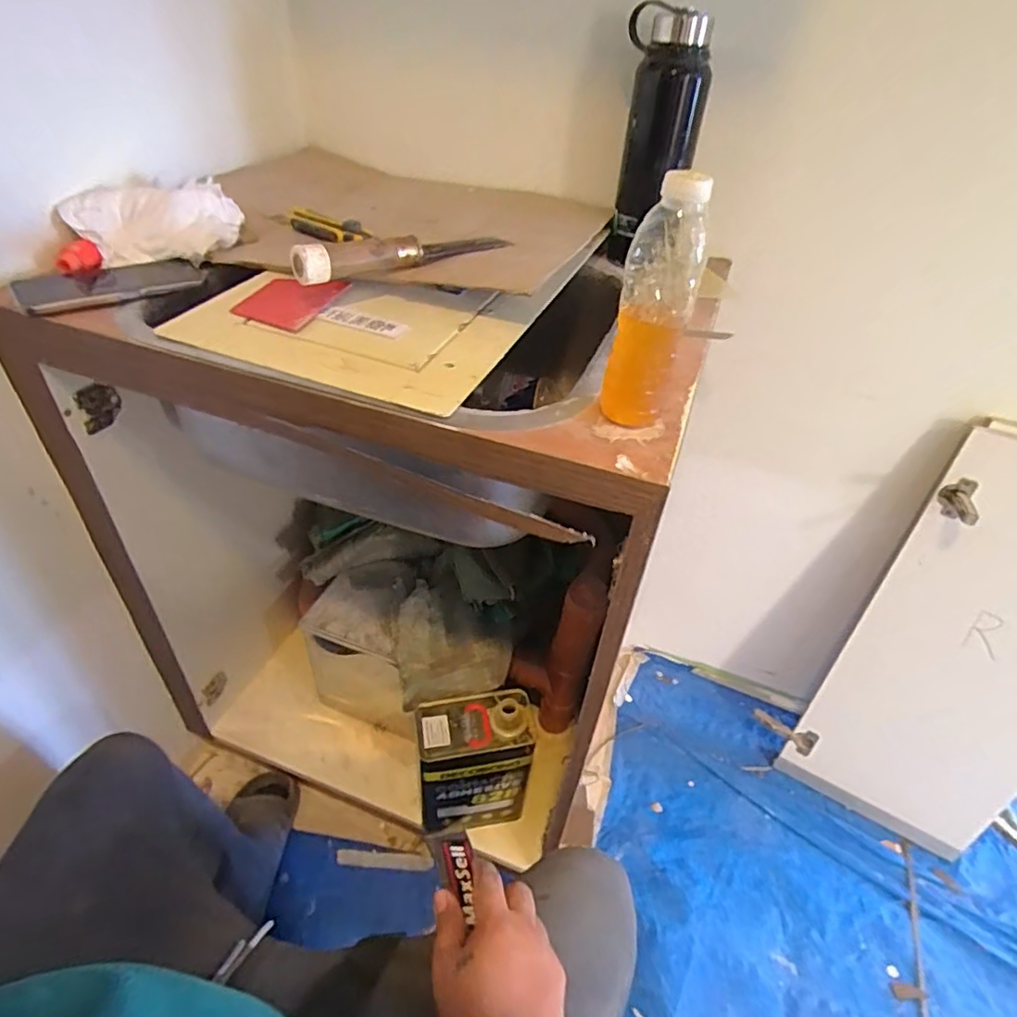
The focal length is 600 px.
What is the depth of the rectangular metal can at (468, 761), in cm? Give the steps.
Edge pixels: (475, 695), (475, 828)
Physical span ≈ 20.2 cm
Span in the image = 828 - 695 = 133 px
Depth = focal length · physical span / span in the image = 600 · 20.2 / 133 = 91.1 cm
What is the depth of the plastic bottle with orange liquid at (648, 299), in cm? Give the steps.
Edge pixels: (686, 170), (627, 427)
Physical span ≈ 19.8 cm
Span in the image = √((686 - 627)² + (427 - 170)²) = 264 px
Depth = focal length · physical span / span in the image = 600 · 19.8 / 264 = 45.0 cm
